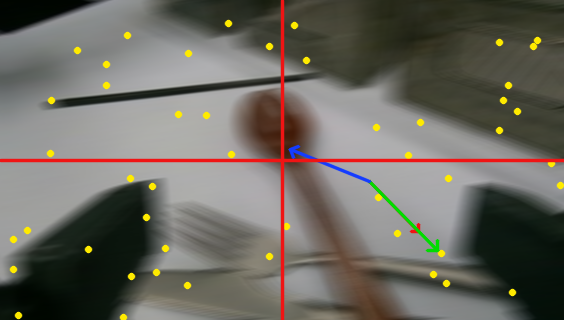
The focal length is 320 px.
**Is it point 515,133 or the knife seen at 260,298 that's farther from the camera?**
I'd go with point 515,133.

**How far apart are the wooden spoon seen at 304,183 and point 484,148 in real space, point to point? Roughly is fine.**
Looks like 108mm.

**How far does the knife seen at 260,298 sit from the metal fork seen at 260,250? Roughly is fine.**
25mm

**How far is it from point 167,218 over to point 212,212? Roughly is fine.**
It's about 27mm.

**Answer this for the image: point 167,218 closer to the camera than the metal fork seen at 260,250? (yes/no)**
no

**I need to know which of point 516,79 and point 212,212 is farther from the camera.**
point 516,79

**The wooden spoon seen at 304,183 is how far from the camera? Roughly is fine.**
Somewhere near 169mm.

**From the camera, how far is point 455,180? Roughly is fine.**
Roughly 171mm from the viewpoint.

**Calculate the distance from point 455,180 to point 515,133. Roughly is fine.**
Looks like 48mm.

